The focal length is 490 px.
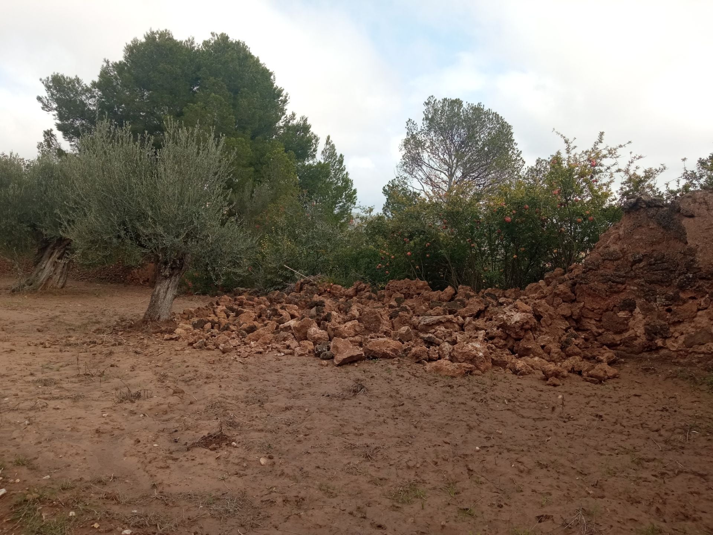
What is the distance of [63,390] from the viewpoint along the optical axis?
5062 millimetres

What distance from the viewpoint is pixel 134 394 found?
4984 millimetres

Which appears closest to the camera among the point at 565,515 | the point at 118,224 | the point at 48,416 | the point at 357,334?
the point at 565,515

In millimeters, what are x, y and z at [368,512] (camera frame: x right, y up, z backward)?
(81, -1591, -3201)

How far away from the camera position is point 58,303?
11875mm

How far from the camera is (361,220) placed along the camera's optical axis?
41.3 ft

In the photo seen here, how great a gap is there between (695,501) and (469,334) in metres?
3.57

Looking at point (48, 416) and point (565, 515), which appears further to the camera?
point (48, 416)

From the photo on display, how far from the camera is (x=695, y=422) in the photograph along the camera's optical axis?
4.15m

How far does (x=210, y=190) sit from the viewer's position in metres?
9.09

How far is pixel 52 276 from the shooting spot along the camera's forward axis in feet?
46.1

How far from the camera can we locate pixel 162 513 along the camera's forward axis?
10.1 ft

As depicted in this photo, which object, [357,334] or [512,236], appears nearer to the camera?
[357,334]

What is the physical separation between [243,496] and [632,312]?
16.2 feet

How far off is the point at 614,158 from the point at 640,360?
4.31 m

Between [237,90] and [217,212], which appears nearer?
[217,212]

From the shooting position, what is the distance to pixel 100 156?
929cm

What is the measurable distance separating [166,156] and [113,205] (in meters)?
1.23

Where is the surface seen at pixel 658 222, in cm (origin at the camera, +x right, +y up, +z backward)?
(380, 57, -619)

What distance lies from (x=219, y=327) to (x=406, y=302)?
10.5 feet

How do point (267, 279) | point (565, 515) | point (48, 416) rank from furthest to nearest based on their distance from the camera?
1. point (267, 279)
2. point (48, 416)
3. point (565, 515)

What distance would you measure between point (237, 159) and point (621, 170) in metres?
12.7

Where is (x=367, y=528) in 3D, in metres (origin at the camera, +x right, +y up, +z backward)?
(0.07, -1.61, -3.04)
